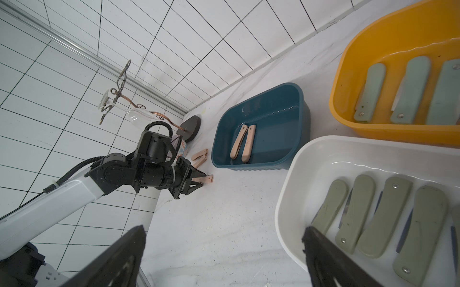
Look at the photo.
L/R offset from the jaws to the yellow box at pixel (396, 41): Right by 26 cm
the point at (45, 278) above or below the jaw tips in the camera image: Below
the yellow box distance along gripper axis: 22 cm
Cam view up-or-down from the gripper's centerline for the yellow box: Up
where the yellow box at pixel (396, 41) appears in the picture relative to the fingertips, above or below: Above
